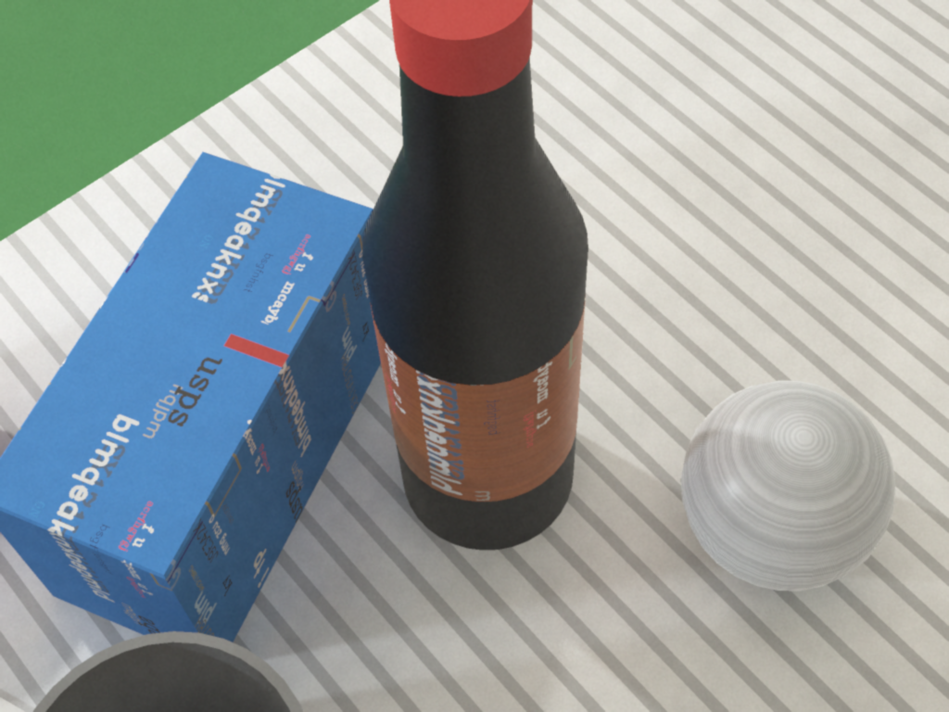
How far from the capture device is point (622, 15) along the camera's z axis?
0.594 m

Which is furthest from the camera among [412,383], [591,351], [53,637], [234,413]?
[591,351]

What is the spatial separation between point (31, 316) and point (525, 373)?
0.238 meters

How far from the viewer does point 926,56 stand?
0.577 m

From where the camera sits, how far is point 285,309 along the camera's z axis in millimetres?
429

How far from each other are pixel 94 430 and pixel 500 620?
14.6 centimetres

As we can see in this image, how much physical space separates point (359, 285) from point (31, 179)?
1336 millimetres

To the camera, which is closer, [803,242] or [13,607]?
[13,607]

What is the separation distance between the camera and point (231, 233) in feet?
1.458

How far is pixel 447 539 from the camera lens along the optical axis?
473 millimetres

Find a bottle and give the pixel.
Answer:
(476, 281)

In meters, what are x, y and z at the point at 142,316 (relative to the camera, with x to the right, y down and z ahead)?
(-0.103, -0.012, 0.429)

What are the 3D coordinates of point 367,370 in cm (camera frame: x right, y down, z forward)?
(-3.8, 0.5, 49.7)

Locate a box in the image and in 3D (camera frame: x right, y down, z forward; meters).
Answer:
(197, 406), at (-0.082, 0.015, 0.413)

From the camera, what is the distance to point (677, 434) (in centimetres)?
49.2

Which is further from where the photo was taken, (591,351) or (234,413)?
(591,351)

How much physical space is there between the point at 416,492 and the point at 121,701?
0.376 feet

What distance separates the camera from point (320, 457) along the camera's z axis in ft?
1.573

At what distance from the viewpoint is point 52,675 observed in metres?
0.455
